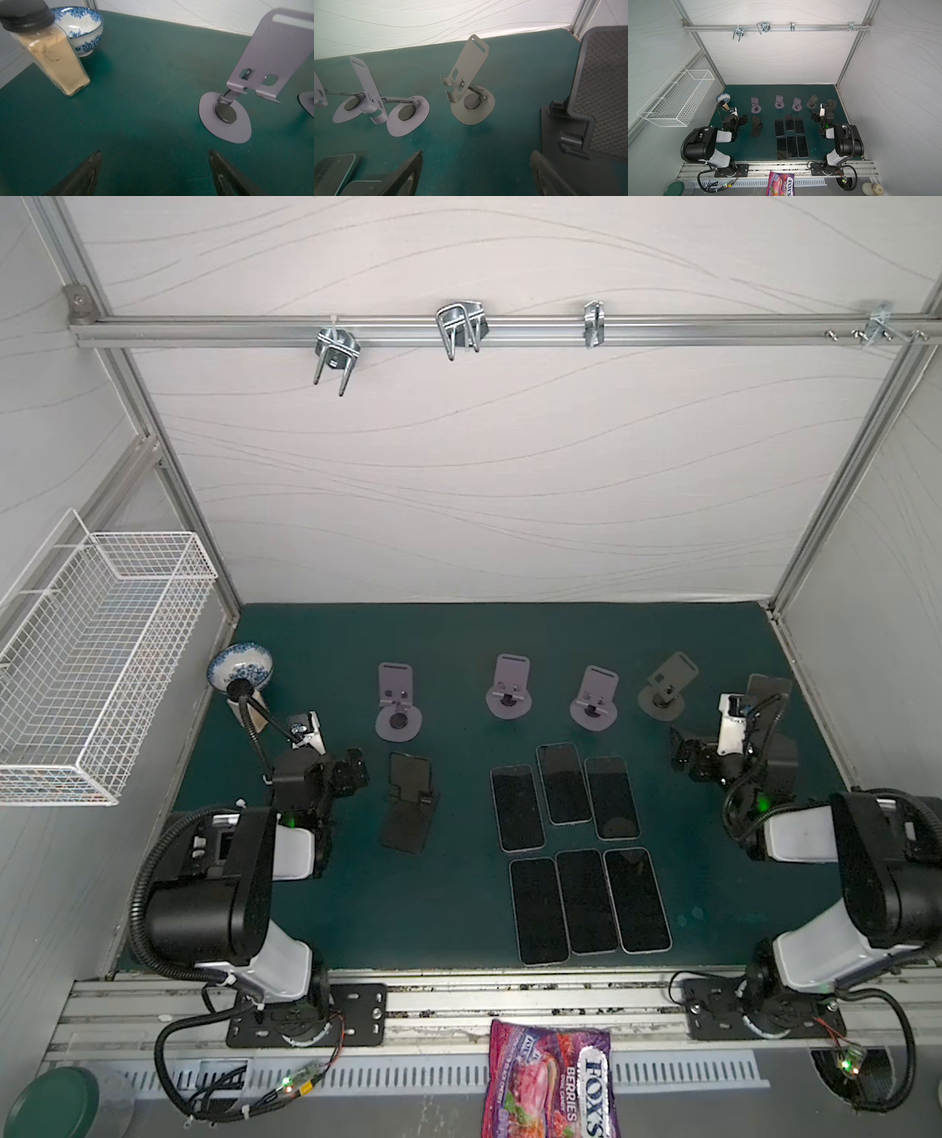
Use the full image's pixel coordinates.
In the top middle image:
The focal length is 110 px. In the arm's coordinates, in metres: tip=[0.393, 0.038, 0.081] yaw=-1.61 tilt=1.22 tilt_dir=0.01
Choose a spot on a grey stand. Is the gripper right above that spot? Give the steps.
Grey stand: at (472, 71)
Where the gripper would land: (482, 173)
Error right in the picture: about -0.002 m
Error up in the picture: about 0.090 m
Picture right, in the arm's axes = (cos(yaw), sin(yaw)) = (cos(-1.61), sin(-1.61)) = (-0.039, -0.999)
Picture up, in the arm's axes = (-sin(yaw), cos(yaw)) = (0.999, -0.039)
Move = error right * picture right + error up * picture up = -0.002 * (-0.039, -0.999) + 0.090 * (0.999, -0.039) = (0.090, -0.002) m
Target = tip + move = (0.393, 0.038) + (0.090, -0.002) = (0.483, 0.036) m
Distance to move = sqrt(0.090^2 + (-0.002)^2) = 0.090 m
Lined up (within 0.02 m)? 0.090 >= 0.02, so no
